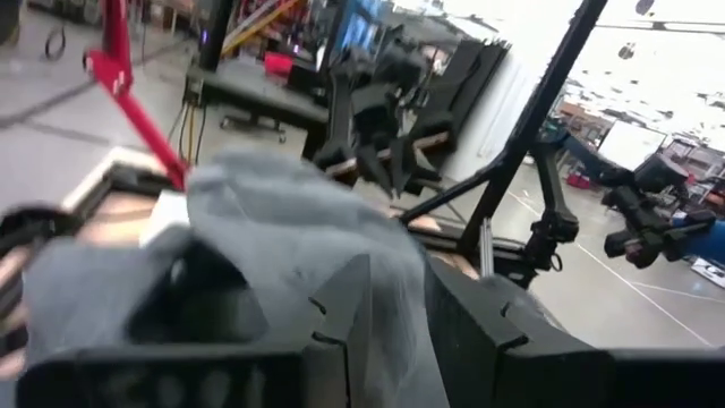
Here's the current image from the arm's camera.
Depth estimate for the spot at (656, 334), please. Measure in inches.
~120 in
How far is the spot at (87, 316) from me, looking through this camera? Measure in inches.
~5 in
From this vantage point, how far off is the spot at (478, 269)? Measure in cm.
~84 cm
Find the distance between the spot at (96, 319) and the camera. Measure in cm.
~13 cm
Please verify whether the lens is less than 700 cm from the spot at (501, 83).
yes
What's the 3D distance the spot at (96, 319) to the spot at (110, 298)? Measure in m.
~0.01 m
